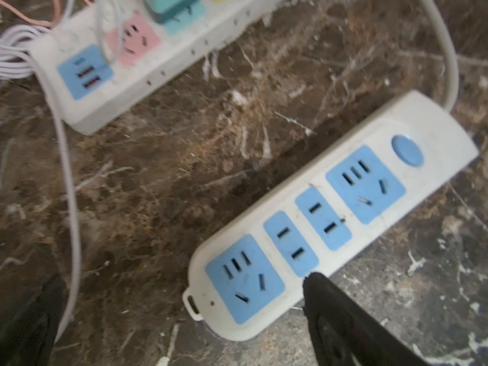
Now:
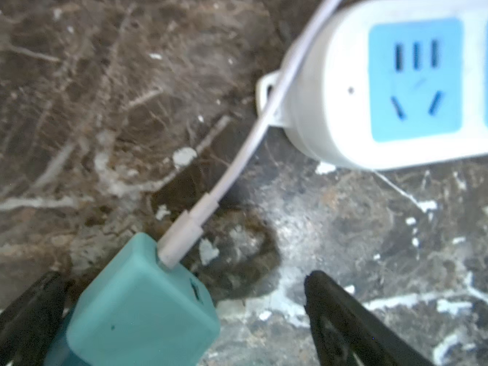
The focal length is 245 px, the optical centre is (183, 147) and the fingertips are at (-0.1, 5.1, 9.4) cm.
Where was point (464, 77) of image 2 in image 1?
[269, 259]
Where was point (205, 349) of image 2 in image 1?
out of view
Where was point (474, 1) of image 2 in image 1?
[250, 220]
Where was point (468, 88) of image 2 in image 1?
[275, 263]
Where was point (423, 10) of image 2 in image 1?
[227, 242]
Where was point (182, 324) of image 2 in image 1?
out of view
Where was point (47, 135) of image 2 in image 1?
out of view
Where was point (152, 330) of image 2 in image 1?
out of view
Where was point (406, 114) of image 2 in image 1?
[249, 298]
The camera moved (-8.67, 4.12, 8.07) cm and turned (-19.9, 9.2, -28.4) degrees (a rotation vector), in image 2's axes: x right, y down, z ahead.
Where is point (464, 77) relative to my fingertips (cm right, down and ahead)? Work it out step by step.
Same point in image 1: (269, 259)
Lens distortion: small
Corrected for the turn = (269, 259) rotated by (19.9, -9.2, 28.4) degrees = (186, 183)
Disparity in x = 186 - 464 = -278 px
Pixels from centre = 186 - 183 = 3 px
Depth = (focal length * move right - pixels from centre * move ahead) / disparity = (245 * (-8.67) - 3 * 8.07) / (-278) = (-2124.15 - 24.21) / (-278) = -2148.36 / (-278) = 7.7 cm
Right of the camera = (x - centre x) * depth / focal length = (464 - 183) * 7.7 / 245 = 8.8 cm
Down from the camera = (y - centre y) * depth / focal length = (77 - 147) * 7.7 / 245 = -2.2 cm
From the fingertips = (right, down, depth) - fingertips = (8.8, -2.2, 7.7) - (-0.1, 5.1, 9.4) = (8.9, -7.3, -1.7) cm
If I closed now, would that point be between the fingertips? no
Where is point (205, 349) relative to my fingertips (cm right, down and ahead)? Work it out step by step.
Same point in image 1: out of view, so can't triangulate
Estimated depth: about 8.1 cm
Right of the camera: about 0.7 cm
Down from the camera: about 6.2 cm
From the fingertips = (right, down, depth) - fingertips = (0.7, 6.2, 8.1) - (-0.1, 5.1, 9.4) = (0.8, 1.1, -1.3) cm
If I closed now, would that point be between the fingertips? yes
